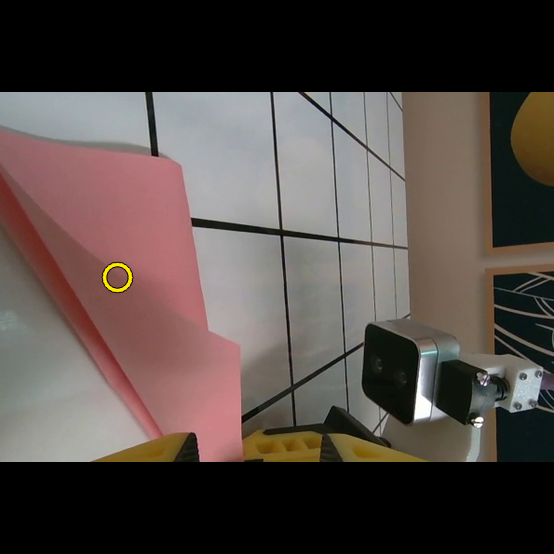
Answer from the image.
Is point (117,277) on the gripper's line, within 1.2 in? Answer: no
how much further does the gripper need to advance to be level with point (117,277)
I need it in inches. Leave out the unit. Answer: 2.1
